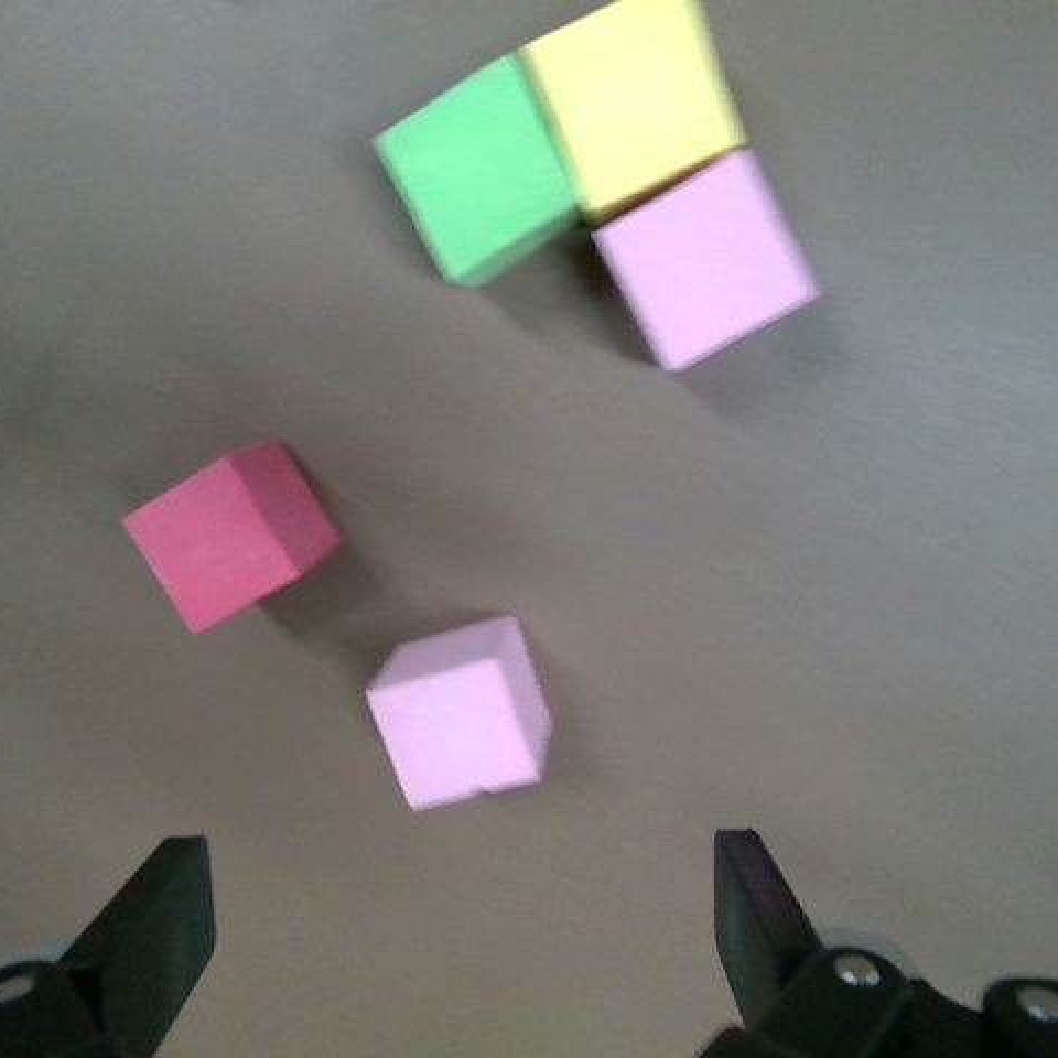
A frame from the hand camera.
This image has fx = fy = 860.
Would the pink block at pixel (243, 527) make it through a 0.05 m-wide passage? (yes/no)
no
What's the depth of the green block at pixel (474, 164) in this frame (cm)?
around 31.9 cm
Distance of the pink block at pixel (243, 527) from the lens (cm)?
around 35.8 cm
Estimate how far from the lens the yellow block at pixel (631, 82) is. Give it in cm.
around 30.8 cm
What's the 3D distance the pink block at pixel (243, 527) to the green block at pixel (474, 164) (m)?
around 0.173 m
